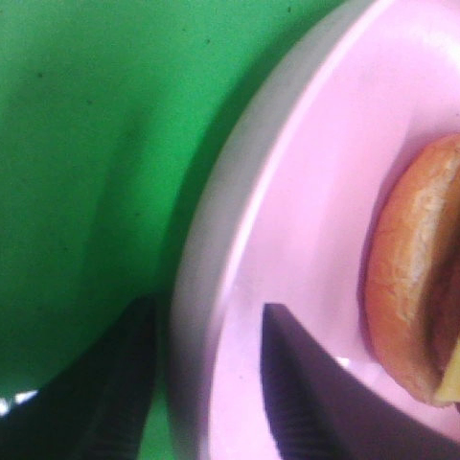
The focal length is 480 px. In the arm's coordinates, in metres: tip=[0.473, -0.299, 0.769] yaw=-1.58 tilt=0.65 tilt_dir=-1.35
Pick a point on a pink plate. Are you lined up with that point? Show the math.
Pink plate: pixel (307, 192)
Where the gripper would land if lowered straight down: (211, 336)
Offset right in the picture: about 0.036 m
Offset up in the picture: about 0.033 m
Picture right, in the arm's axes = (cos(yaw), sin(yaw)) = (cos(-1.58), sin(-1.58)) = (-0.009, -1.000)
Picture up, in the arm's axes = (-sin(yaw), cos(yaw)) = (1.000, -0.009)
Move = offset right * picture right + offset up * picture up = 0.036 * (-0.009, -1.000) + 0.033 * (1.000, -0.009) = (0.033, -0.036) m
New position = tip + move = (0.473, -0.299) + (0.033, -0.036) = (0.506, -0.335) m
Length of the move = sqrt(0.033^2 + (-0.036)^2) = 0.049 m
Lined up (within 0.02 m)? 0.049 >= 0.02, so no
